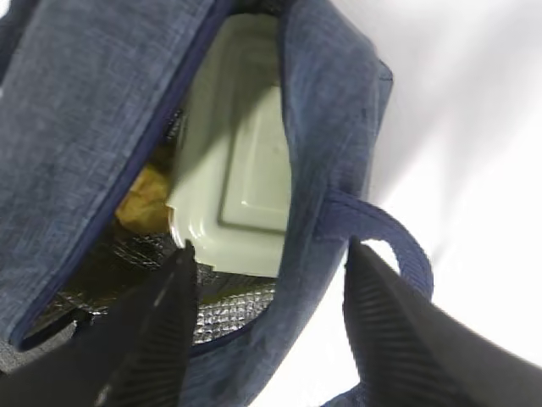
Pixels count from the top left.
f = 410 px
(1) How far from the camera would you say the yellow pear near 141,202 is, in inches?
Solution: It's 10.8in away.
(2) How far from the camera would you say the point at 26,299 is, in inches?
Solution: It's 7.6in away.
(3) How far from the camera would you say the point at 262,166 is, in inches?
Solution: It's 9.4in away.
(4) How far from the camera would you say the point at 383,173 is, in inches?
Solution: It's 12.2in away.
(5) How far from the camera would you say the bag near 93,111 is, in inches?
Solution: It's 6.1in away.
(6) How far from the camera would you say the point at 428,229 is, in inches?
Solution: It's 11.9in away.
